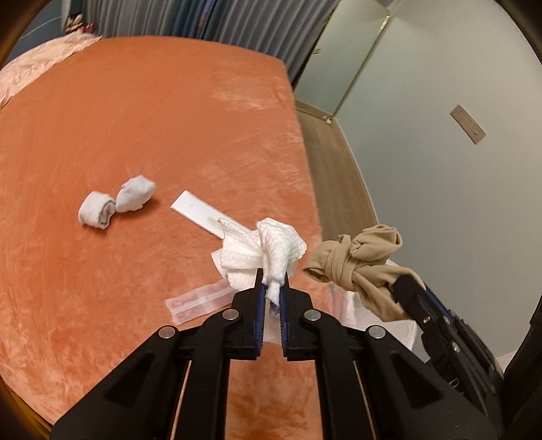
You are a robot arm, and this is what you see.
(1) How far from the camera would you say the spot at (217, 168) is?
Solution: 411 mm
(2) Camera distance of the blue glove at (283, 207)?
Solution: No blue glove in view, so I can't say.
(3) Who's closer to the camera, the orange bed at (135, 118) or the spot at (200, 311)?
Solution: the spot at (200, 311)
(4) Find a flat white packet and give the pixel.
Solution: (198, 213)
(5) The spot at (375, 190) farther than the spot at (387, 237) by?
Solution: 1164 mm
